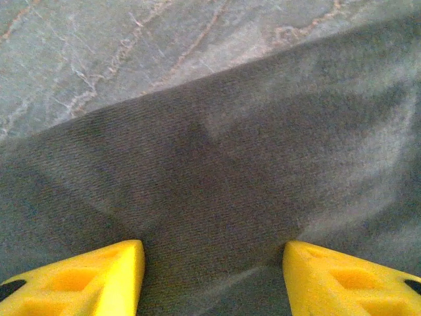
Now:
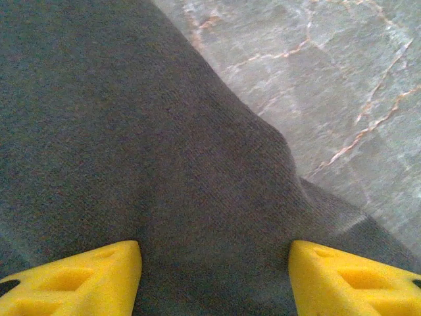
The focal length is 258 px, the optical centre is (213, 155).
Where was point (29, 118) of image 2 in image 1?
out of view
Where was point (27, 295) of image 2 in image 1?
on the gripper
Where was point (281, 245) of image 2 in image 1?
moved
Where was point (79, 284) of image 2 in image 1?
on the gripper
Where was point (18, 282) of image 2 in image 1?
on the gripper
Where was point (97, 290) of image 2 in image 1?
on the gripper
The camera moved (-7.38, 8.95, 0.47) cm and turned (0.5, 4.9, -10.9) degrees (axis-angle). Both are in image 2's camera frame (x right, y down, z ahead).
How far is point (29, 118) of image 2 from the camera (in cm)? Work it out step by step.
Match in image 1: out of view, so can't triangulate
Depth ≈ 8.8 cm
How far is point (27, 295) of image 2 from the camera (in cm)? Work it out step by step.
Match in image 1: it moves with the camera, so can't triangulate
Depth ≈ 5.9 cm
